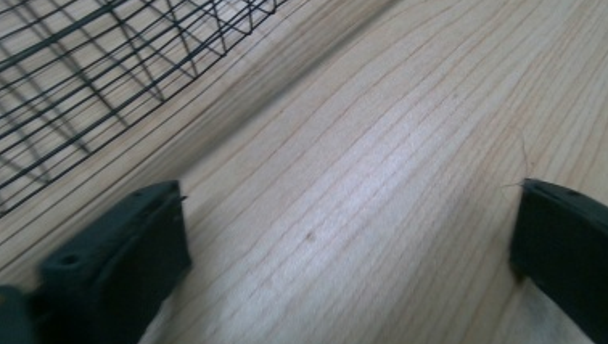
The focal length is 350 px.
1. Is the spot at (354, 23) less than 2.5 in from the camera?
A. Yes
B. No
B
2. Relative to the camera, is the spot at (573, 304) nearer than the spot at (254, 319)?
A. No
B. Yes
B
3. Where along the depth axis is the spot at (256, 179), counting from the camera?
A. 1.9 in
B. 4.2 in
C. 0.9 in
B
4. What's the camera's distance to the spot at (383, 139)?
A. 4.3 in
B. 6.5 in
A
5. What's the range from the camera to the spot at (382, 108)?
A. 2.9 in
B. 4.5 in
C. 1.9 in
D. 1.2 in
B
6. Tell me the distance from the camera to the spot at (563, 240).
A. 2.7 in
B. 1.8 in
A
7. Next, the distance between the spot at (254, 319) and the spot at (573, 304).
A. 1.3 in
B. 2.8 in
B
